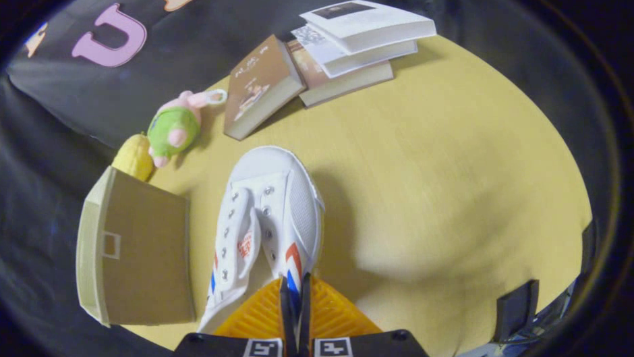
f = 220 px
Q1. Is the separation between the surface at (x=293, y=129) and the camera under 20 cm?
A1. No

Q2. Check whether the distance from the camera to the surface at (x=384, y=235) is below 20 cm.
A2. No

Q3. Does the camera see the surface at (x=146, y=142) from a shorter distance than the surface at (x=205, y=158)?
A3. No

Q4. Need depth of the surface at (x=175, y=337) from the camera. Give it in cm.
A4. 25.5 cm

